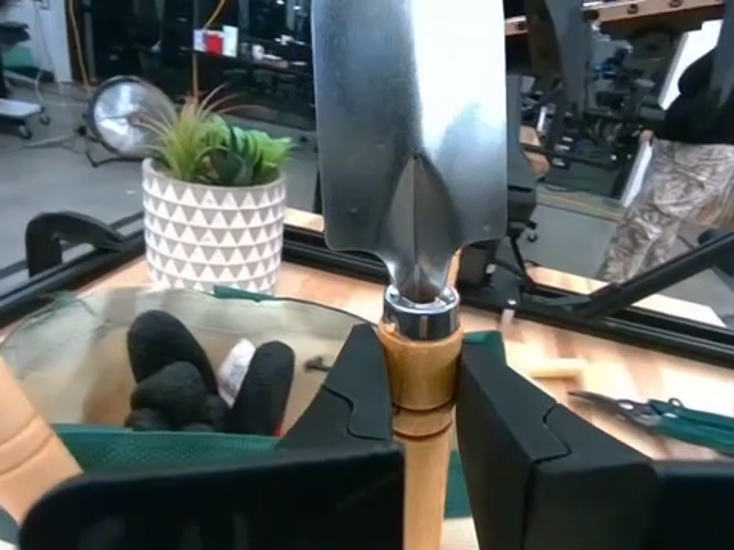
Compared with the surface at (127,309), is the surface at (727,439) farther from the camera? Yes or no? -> Yes
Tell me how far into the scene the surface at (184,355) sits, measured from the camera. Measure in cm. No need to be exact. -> 20
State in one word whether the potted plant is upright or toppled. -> Upright
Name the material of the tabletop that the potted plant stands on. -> Light-coloured wood
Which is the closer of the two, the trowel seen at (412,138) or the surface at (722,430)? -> trowel seen at (412,138)
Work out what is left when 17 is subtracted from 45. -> Subtracting 17 from 45 leaves 28.
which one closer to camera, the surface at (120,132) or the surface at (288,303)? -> surface at (288,303)
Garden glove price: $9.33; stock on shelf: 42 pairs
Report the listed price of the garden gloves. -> $9.33
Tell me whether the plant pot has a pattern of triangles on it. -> Yes, the plant pot has a pattern of triangles.
